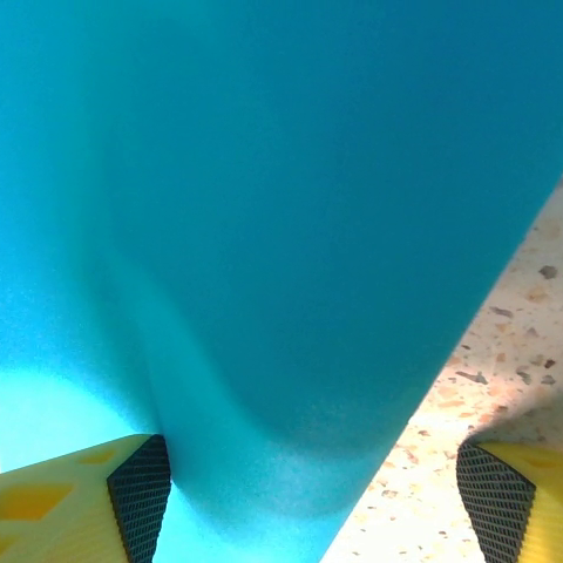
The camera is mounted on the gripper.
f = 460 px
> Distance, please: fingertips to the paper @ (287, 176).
About 58 mm
